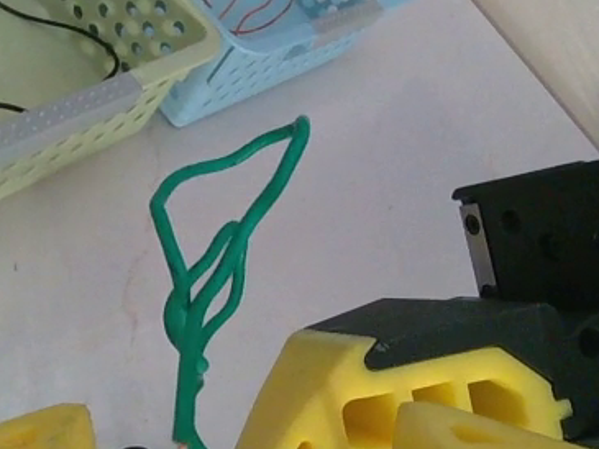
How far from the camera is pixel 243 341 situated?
333 millimetres

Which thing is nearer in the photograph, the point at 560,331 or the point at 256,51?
the point at 560,331

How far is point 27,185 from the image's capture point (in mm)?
300

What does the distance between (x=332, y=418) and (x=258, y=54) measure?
23.8 centimetres

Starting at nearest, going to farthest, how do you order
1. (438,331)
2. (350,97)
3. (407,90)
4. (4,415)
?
(438,331)
(4,415)
(350,97)
(407,90)

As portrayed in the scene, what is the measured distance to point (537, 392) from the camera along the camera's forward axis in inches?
5.08

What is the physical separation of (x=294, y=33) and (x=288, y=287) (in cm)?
14.1

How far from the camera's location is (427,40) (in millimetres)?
610

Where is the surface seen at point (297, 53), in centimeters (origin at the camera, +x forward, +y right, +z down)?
(39.1, -0.1, -10.5)

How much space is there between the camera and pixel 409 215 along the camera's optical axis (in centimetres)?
46.0

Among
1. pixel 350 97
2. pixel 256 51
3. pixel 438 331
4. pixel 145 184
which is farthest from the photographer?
pixel 350 97

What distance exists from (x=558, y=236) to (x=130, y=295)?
215mm

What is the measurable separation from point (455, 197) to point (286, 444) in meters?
0.095

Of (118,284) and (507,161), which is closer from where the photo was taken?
(118,284)

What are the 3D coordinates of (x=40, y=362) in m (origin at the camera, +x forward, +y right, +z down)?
(0.268, -0.111, 0.059)

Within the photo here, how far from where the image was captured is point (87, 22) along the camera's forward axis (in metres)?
0.349

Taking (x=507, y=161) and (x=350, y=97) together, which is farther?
(x=507, y=161)

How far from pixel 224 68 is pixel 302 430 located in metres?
0.241

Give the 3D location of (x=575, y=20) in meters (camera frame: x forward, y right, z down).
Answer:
(0.683, 0.282, -0.211)

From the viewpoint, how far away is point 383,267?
418 millimetres

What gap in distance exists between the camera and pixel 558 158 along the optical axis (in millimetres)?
628

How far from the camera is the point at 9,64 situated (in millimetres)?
330

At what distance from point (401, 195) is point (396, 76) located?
0.431ft
